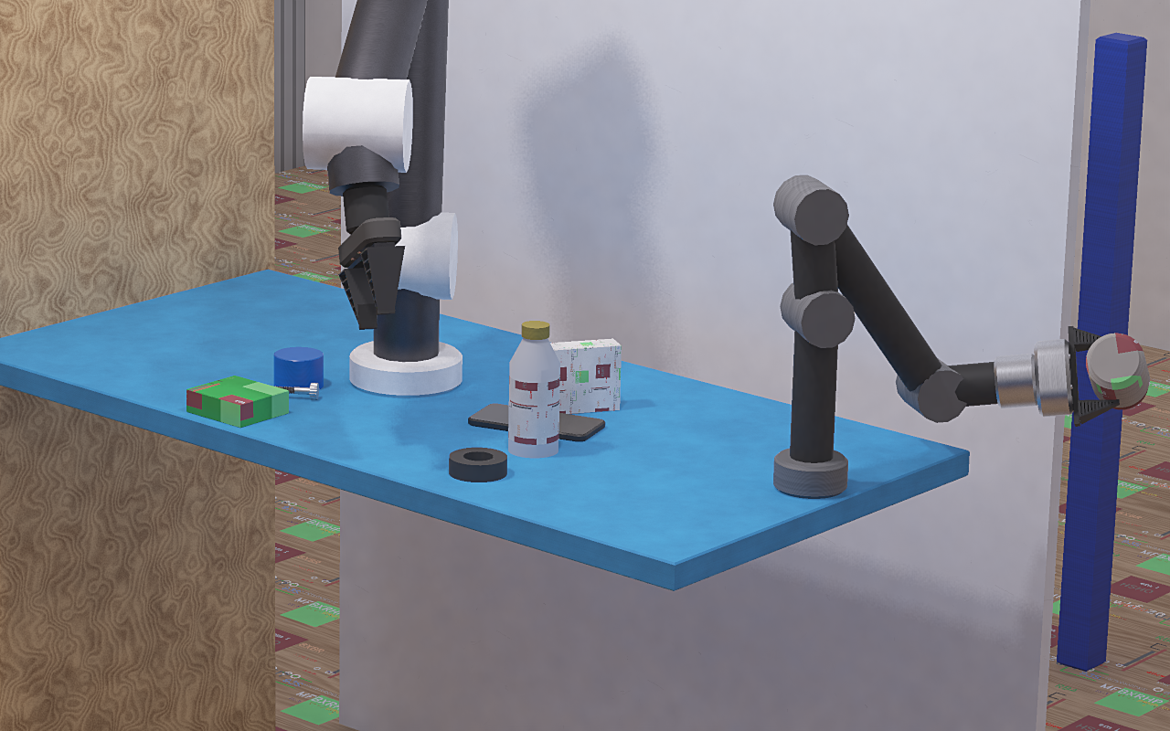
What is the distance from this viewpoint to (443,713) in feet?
15.76

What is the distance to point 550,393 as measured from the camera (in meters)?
3.89

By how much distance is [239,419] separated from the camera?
3981 mm

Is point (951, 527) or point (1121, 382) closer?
point (1121, 382)

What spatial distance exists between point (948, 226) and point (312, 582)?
65.30 inches

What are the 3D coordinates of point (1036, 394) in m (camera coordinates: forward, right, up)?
(3.893, 0.480, -0.031)

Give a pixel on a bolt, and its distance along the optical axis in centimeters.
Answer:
(304, 390), 408.6 centimeters

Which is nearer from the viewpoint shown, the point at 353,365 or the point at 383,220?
the point at 383,220

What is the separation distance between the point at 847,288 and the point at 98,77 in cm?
104.3

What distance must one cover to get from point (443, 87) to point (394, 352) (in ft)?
0.99

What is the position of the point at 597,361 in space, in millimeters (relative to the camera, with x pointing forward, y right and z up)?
(4051, 14, 5)

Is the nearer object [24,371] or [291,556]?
[24,371]

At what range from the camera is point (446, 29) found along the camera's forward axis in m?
4.10

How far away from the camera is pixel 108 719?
4.57m

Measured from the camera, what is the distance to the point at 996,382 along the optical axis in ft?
12.78

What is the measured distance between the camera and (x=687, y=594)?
4481 mm

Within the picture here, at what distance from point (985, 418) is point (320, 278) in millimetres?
3171

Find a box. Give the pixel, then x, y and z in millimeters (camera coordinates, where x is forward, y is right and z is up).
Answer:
(589, 376), at (4053, 5, -12)

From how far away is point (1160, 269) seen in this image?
6756 millimetres
